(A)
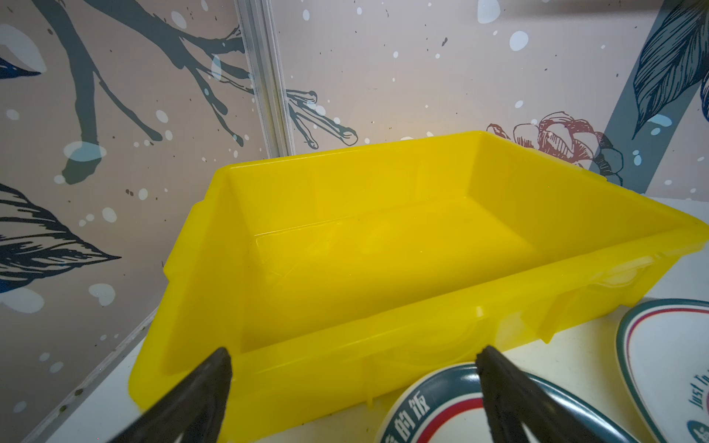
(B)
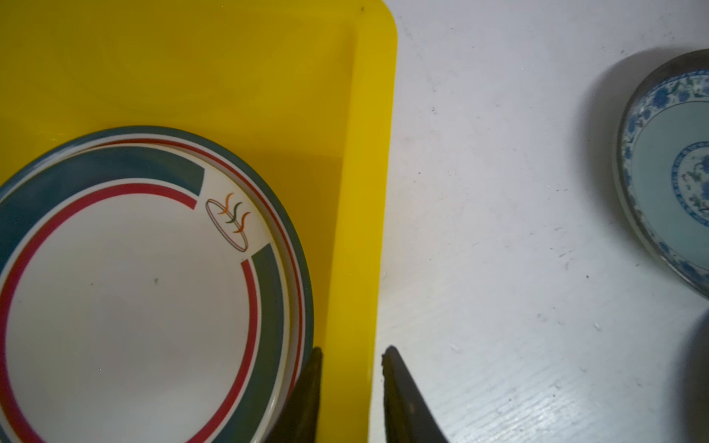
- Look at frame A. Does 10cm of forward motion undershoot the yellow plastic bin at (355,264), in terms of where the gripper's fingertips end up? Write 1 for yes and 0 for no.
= 1
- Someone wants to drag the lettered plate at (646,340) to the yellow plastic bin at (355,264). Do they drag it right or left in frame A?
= left
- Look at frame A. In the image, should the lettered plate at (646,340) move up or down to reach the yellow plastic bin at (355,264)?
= up
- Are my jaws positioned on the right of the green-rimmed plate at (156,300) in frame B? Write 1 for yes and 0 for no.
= 1
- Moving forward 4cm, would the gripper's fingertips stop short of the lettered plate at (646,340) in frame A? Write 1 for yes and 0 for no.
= 1
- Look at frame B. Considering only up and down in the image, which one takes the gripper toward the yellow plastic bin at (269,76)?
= up
